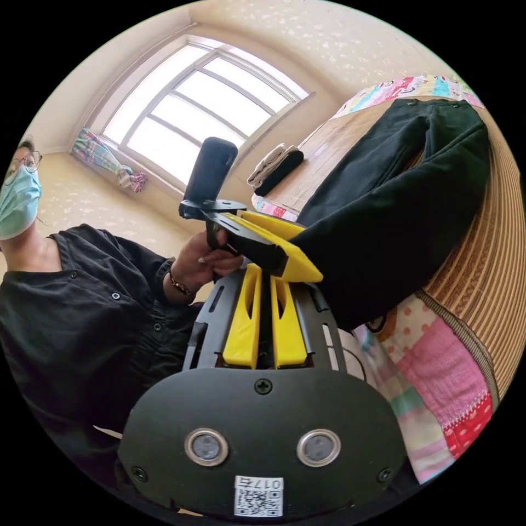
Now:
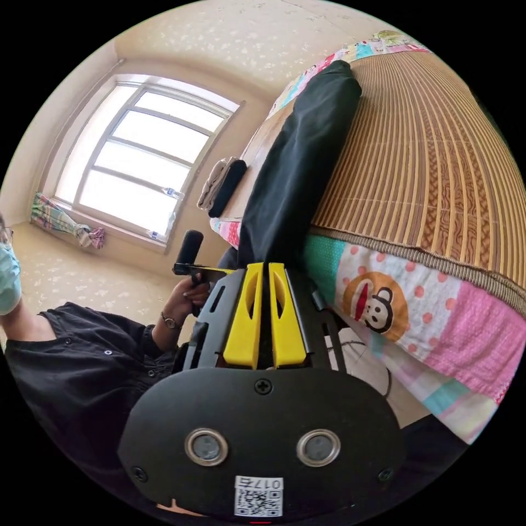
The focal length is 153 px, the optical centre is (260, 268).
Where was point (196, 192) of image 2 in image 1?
[246, 165]
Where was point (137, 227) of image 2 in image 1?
[180, 182]
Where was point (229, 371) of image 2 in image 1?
on the gripper
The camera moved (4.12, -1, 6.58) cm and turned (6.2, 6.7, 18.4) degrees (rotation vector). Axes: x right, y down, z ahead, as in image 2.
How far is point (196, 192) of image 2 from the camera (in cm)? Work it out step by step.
Same point in image 1: (246, 165)
Lens distortion: too large to triangulate
Depth by eye ≈ 161.6 cm
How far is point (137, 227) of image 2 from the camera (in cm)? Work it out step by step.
Same point in image 1: (180, 182)
Lens distortion: too large to triangulate
Depth by eye ≈ 154.5 cm
